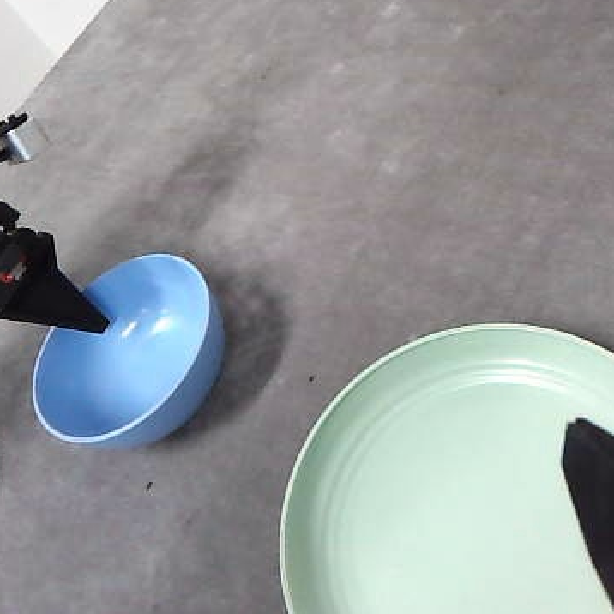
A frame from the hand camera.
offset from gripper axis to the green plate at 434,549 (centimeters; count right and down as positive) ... (7.4, 19.2)
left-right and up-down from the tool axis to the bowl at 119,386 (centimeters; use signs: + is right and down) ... (-10.8, 19.6)
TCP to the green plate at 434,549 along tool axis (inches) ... 7.6
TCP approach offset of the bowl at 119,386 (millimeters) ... 351
